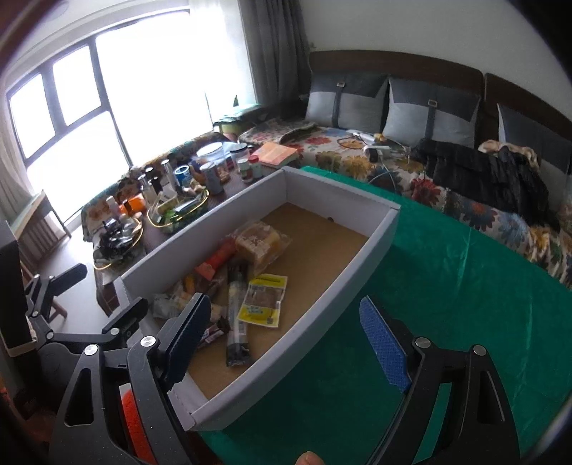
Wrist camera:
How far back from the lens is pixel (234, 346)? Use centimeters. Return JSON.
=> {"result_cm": 31.6}
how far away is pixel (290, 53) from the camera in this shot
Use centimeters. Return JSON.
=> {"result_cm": 129.8}
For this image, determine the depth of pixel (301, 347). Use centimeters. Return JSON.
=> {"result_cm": 26.9}
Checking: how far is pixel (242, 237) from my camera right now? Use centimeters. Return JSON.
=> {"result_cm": 44.2}
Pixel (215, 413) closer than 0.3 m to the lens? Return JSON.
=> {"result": true}
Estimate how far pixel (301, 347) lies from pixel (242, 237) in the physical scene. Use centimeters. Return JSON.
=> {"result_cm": 25.1}
